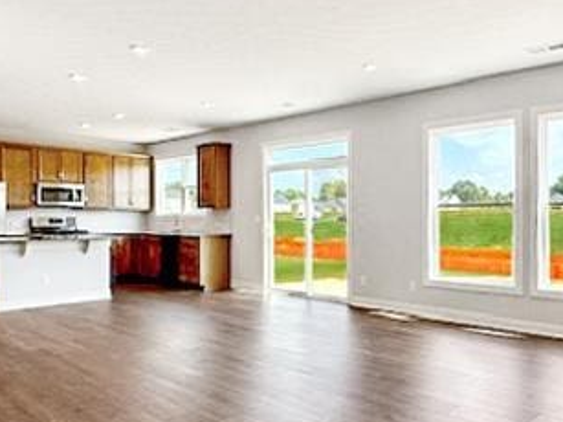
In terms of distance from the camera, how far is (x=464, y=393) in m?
3.25

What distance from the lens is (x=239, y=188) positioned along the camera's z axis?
9037mm

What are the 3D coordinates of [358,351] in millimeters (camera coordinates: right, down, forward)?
(715, 1273, 4518)

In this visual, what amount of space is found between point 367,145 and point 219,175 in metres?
3.15

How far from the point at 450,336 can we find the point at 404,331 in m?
0.53

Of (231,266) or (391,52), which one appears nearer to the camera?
(391,52)

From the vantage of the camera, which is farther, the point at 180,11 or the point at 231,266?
the point at 231,266

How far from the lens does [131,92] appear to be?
6.92 meters

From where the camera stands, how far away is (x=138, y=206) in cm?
1095

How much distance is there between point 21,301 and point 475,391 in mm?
6258

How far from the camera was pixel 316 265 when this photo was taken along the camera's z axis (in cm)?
792

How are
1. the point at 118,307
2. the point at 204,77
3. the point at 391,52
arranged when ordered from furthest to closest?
the point at 118,307 > the point at 204,77 > the point at 391,52

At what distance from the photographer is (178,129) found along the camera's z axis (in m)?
9.47

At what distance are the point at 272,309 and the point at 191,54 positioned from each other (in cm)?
340

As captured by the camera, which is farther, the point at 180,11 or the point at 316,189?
the point at 316,189

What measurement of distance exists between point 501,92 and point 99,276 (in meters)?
6.19

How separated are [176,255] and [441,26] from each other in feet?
22.2

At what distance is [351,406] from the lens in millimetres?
3145

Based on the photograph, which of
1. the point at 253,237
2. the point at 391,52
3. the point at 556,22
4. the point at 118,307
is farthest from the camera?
the point at 253,237

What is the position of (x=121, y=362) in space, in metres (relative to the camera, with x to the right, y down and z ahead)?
(-1.27, 1.26, 4.41)

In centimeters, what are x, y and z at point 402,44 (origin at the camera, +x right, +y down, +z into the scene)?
(112, -149, 463)

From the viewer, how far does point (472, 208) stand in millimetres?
5670

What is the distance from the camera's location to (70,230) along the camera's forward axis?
956cm
